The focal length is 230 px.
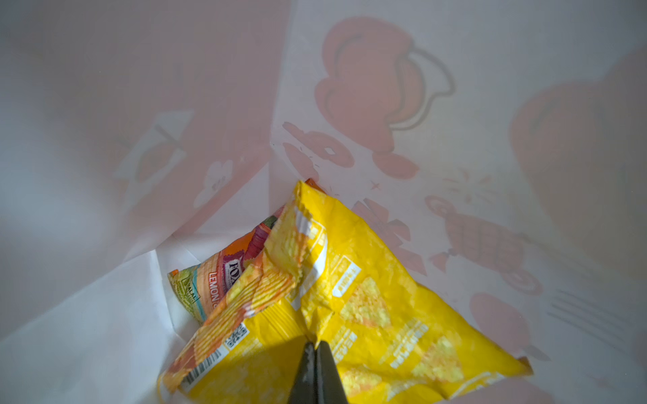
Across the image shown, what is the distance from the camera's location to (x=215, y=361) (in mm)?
99

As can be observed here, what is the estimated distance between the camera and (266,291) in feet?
0.341

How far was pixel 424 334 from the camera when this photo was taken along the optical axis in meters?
0.105

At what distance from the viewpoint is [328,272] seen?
0.103 metres

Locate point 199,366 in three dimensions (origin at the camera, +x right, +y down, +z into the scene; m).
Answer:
(-0.050, 0.059, 0.099)

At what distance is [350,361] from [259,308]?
0.148 feet

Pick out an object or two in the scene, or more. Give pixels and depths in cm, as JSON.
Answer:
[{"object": "yellow packet", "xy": [367, 297], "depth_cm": 10.5}]

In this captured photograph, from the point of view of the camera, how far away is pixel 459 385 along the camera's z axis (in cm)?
10.0

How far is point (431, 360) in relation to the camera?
0.102 metres

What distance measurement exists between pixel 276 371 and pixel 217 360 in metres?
0.027

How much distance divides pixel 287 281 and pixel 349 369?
0.146ft

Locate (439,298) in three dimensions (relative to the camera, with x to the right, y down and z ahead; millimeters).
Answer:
(61, 35, 110)

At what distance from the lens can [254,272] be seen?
0.113m

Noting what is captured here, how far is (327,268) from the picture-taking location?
0.338 ft

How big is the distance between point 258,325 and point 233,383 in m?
0.025
